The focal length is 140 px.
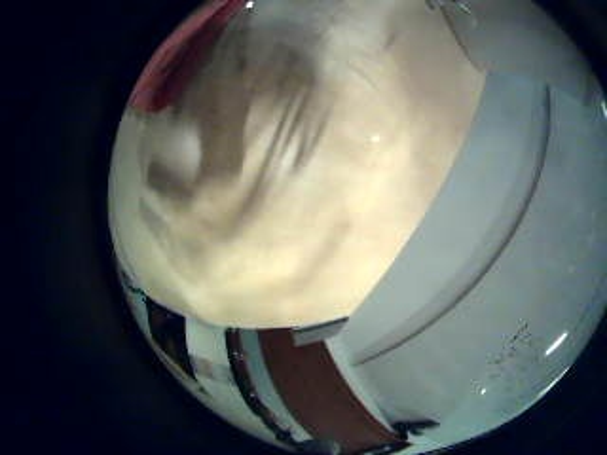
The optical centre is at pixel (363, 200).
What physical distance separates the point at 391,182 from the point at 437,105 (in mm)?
103

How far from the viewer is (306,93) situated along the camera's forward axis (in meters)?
0.075

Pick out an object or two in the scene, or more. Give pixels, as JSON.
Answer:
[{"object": "shirt", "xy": [181, 67]}]

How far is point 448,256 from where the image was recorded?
21.25 inches

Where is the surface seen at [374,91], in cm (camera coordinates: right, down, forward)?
(0.8, -8.5, 9.4)

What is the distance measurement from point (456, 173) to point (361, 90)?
634mm

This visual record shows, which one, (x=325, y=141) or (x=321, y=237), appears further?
(x=321, y=237)

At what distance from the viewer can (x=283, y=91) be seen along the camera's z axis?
0.220ft

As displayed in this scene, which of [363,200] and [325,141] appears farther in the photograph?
[363,200]

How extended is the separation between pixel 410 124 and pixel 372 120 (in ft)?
0.143

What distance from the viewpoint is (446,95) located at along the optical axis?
0.128m

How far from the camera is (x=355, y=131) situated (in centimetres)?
10.4

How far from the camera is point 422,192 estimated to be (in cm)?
18.5

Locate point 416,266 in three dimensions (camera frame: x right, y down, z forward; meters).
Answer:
(0.256, 0.326, 0.639)

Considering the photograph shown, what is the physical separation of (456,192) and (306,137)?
0.647 m

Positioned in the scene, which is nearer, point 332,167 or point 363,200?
point 332,167

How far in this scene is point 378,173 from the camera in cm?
13.4

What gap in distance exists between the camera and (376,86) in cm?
9.3
